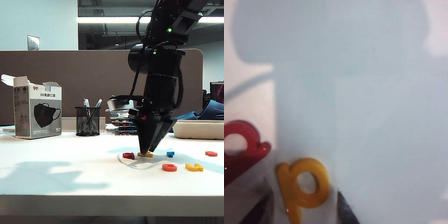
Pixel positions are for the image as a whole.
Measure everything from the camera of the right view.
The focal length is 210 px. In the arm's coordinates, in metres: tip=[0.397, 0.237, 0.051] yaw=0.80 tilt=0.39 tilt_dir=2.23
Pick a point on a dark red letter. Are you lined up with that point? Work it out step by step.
Dark red letter: at (236, 150)
Going straight down, the gripper lands at: (305, 185)
Gap right in the picture ~ -0.032 m
Gap up in the picture ~ 0.018 m
Picture right, in the arm's axes = (cos(yaw), sin(yaw)) = (cos(0.80), sin(0.80)) = (0.697, 0.717)
Picture up, in the arm's axes = (-sin(yaw), cos(yaw)) = (-0.717, 0.697)
Move = gap right * picture right + gap up * picture up = -0.032 * (0.697, 0.717) + 0.018 * (-0.717, 0.697) = (-0.035, -0.010) m
New position = tip + move = (0.397, 0.237) + (-0.035, -0.010) = (0.362, 0.227) m
Distance to move = sqrt((-0.035)**2 + (-0.010)**2) = 0.036 m
Lined up (within 0.02 m)? 0.036 >= 0.02, so no
